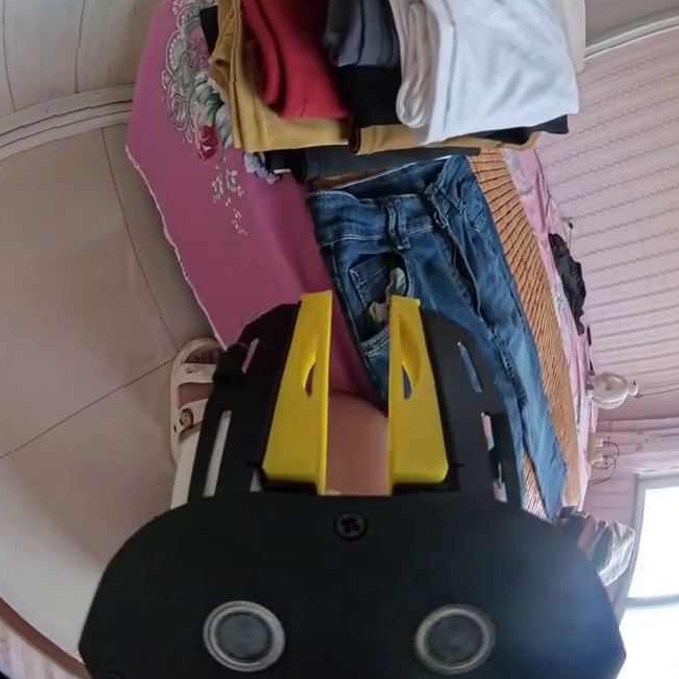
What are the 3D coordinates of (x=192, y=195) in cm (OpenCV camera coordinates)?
(-19.5, -17.9, 32.7)

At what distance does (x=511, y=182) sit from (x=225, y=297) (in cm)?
88.5

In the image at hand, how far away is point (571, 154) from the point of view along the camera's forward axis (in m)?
1.218

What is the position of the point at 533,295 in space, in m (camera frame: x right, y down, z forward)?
(0.518, -0.103, 0.676)

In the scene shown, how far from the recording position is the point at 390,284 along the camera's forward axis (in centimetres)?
26.8

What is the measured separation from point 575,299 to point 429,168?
51.63 inches

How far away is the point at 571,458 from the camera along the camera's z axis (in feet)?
3.122

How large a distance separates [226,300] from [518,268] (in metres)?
0.640

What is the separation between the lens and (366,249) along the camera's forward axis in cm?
25.4

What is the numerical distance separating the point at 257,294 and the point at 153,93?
1.154 feet

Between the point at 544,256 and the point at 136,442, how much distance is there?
4.277ft

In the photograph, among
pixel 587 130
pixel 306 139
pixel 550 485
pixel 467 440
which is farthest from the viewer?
pixel 587 130

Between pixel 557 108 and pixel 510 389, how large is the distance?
1.217ft

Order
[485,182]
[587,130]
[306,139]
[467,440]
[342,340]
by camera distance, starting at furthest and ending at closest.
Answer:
[587,130], [485,182], [342,340], [306,139], [467,440]

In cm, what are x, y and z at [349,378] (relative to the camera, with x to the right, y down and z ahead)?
(1.0, 3.8, 28.9)

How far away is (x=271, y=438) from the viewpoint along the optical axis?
72 mm

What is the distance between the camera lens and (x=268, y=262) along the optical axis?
27.5 centimetres

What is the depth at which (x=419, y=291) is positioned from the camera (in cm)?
29.6

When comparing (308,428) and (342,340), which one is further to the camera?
(342,340)

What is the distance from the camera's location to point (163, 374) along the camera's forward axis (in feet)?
1.954

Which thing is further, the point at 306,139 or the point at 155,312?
the point at 155,312

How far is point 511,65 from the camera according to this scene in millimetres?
126

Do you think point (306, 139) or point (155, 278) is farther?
point (155, 278)
